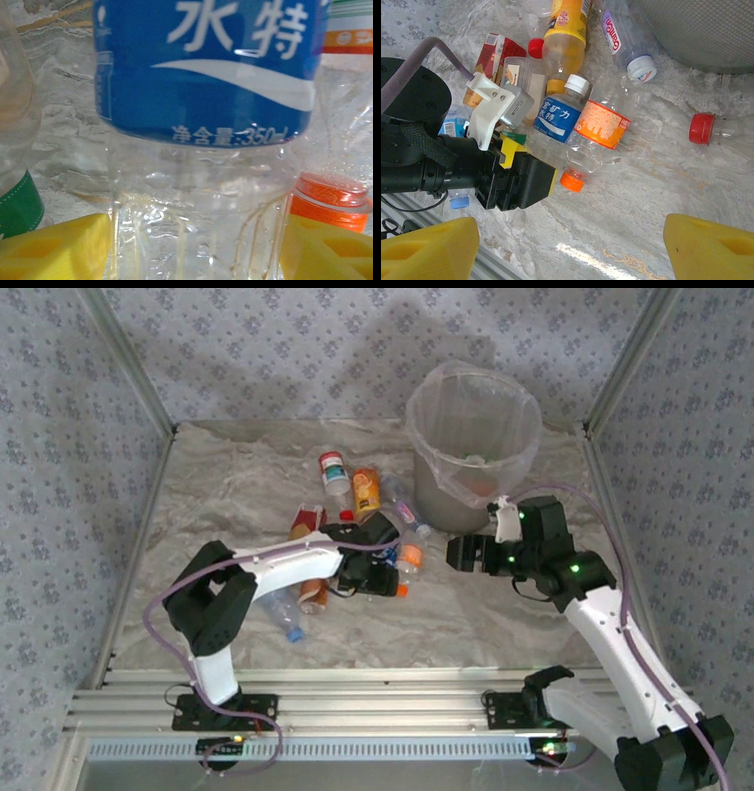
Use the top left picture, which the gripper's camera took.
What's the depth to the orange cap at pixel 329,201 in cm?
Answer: 8.3
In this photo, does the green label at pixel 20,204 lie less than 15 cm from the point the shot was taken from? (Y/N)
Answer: Y
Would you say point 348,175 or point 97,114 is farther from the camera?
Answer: point 348,175
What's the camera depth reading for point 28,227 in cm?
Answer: 7.6
